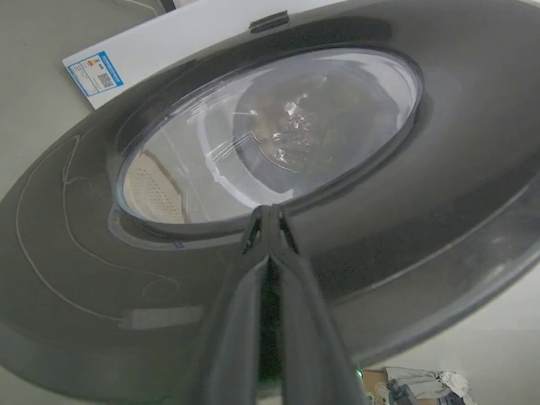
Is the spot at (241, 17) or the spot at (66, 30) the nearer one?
It's the spot at (241, 17).
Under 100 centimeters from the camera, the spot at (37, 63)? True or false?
true
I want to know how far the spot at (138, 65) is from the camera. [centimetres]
Looks like 54.1 centimeters.
